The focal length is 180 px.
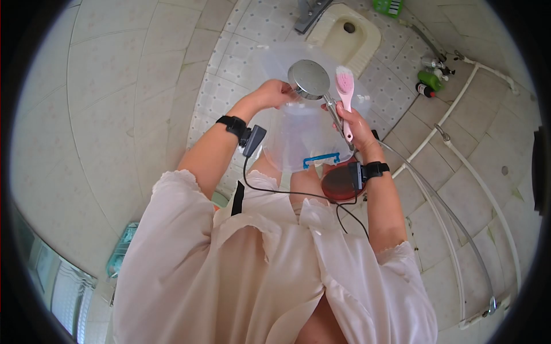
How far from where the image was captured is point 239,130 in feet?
1.092

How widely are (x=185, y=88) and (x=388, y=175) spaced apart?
1047 millimetres

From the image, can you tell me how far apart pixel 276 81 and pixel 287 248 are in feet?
1.234

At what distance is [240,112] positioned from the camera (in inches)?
13.19

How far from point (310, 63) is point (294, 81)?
71 millimetres

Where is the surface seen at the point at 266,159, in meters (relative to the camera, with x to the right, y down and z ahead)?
(-0.050, -0.049, 0.698)

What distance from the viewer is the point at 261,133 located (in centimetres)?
36.3

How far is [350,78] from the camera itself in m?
0.374

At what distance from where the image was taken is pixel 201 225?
187mm

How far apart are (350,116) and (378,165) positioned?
13.6 cm

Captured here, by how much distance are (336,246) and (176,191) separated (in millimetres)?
237

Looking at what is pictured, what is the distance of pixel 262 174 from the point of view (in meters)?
0.596

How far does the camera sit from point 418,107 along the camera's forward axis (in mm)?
827

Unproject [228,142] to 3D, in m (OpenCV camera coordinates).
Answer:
(-0.094, -0.055, 0.318)

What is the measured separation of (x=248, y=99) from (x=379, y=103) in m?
0.973

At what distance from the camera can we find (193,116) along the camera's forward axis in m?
1.156

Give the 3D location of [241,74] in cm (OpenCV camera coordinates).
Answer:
(-22.9, -59.7, 94.6)

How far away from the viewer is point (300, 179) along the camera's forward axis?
0.689 meters
